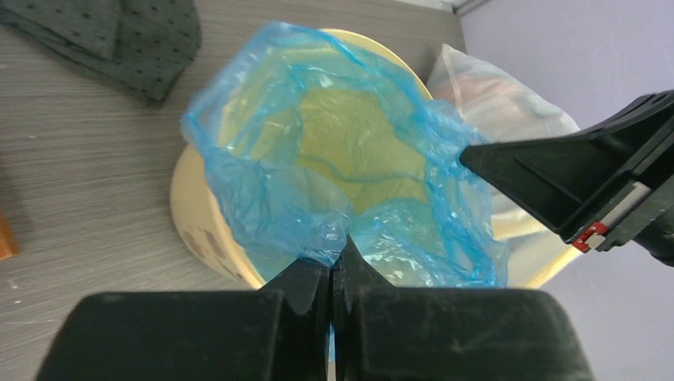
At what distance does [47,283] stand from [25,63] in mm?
224

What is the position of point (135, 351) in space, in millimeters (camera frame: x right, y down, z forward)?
(-18, 14, 30)

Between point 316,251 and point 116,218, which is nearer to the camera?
point 316,251

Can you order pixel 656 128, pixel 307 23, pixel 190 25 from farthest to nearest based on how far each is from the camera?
pixel 307 23 → pixel 190 25 → pixel 656 128

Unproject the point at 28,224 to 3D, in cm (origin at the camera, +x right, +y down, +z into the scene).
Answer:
(-30.4, 3.1, 33.5)

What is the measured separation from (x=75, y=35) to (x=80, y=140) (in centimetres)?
10.6

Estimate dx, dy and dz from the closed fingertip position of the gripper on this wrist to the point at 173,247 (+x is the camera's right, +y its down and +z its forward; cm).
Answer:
(-19.3, 4.7, 25.9)

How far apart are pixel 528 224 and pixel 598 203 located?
230 mm

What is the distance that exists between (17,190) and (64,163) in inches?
1.78

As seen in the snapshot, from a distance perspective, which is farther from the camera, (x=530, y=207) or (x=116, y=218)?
(x=116, y=218)

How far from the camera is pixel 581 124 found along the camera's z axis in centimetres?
68.8

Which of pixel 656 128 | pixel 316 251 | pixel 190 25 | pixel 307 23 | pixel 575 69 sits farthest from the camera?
pixel 575 69

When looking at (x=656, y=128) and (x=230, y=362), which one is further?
(x=656, y=128)

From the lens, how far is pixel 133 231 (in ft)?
1.27

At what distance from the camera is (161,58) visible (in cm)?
39.5

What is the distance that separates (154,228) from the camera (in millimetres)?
399

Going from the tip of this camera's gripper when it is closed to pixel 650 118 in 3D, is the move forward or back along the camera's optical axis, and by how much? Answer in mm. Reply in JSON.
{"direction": "forward", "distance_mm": 38}

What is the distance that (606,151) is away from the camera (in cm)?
20.3

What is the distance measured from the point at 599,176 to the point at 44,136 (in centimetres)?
48.3

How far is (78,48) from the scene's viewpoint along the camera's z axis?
0.34 meters

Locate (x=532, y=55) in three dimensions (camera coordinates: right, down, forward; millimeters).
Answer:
(423, -298, 737)

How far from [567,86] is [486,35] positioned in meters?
0.23

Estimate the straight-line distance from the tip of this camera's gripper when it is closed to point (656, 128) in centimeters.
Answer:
19.1

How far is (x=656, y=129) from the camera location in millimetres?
188

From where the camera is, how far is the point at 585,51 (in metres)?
0.66

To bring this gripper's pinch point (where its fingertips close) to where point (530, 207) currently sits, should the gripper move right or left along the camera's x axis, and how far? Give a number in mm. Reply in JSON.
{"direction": "right", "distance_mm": 129}

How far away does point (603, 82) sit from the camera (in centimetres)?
64.8
